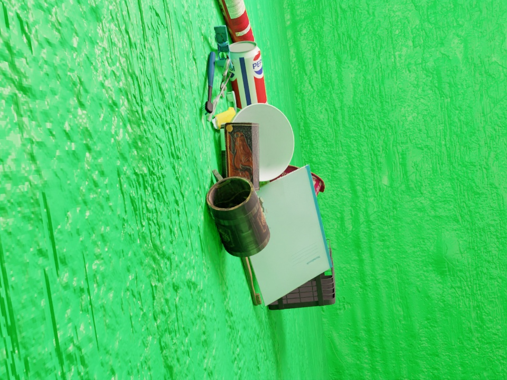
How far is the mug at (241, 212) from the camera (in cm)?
77.9
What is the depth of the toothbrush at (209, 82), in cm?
81.5
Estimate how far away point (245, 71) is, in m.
0.980
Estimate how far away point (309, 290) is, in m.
1.158
